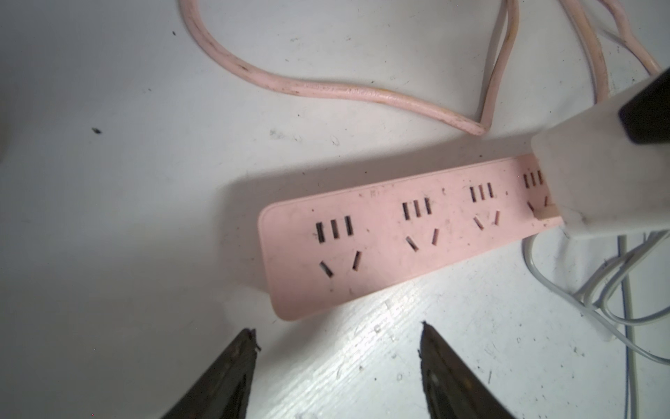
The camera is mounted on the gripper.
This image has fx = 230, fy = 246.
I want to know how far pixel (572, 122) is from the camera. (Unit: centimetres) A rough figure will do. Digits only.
11
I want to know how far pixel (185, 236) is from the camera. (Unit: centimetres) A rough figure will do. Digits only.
10
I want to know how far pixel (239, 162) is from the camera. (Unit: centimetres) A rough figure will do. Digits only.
11
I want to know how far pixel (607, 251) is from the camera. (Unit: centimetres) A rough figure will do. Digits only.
20
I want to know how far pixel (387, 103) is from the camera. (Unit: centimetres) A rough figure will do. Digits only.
14
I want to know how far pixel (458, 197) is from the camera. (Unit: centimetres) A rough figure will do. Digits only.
12
